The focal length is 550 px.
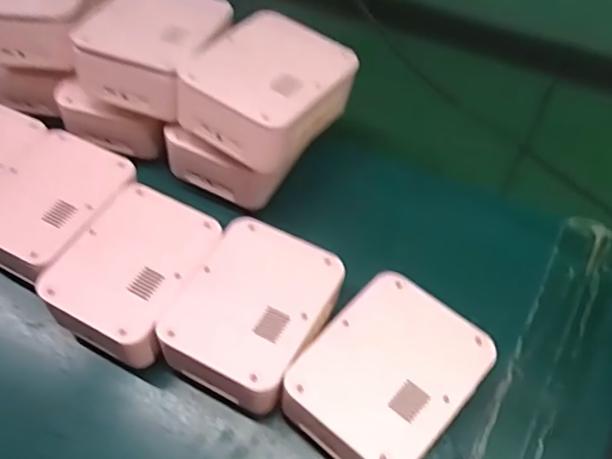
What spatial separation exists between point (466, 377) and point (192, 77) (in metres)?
0.288

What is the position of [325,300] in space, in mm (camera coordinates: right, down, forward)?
(13, 53, 402)

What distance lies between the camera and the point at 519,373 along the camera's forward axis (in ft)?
1.391

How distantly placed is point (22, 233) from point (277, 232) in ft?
0.659

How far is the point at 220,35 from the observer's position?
1.526ft

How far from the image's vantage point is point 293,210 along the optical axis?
51.6 cm

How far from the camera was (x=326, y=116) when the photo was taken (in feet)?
1.531

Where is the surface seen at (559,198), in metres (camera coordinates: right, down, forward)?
(0.216, -0.023, 0.516)

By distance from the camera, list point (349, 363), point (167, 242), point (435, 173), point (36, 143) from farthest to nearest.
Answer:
point (435, 173)
point (36, 143)
point (167, 242)
point (349, 363)

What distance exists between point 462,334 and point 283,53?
0.256 metres

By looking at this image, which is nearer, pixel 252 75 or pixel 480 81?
pixel 252 75

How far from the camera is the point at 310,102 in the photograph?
426 millimetres

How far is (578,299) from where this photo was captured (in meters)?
0.459

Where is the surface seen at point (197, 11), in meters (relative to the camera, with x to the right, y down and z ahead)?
(-0.096, -0.184, 0.495)

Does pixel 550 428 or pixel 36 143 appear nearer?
pixel 550 428

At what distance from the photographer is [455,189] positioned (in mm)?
533

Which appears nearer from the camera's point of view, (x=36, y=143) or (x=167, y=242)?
(x=167, y=242)

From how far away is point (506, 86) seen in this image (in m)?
0.594

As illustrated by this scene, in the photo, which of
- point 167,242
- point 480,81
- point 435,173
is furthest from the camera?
point 480,81

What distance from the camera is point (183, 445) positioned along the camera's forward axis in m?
0.385

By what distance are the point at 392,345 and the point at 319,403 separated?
6.9cm

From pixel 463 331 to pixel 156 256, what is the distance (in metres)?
0.231

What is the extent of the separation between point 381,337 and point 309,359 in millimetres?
54
